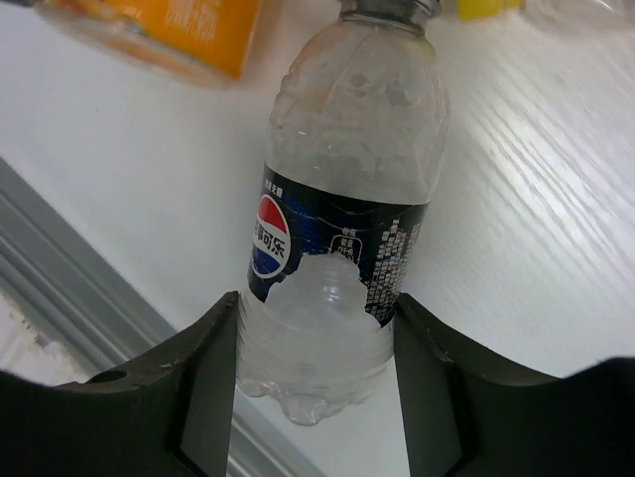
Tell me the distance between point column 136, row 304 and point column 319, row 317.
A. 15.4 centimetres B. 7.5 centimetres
A
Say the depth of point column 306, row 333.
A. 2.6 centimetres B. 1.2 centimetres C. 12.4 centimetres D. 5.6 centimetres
C
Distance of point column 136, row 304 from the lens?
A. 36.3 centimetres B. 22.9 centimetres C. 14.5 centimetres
B
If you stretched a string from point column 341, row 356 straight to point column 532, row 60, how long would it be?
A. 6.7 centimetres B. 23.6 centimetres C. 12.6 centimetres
C
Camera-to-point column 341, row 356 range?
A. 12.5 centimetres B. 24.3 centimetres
A
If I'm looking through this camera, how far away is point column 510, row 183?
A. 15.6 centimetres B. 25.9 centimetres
A
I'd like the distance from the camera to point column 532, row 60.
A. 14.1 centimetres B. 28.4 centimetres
A
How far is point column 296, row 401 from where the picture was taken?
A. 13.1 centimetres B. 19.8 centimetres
A
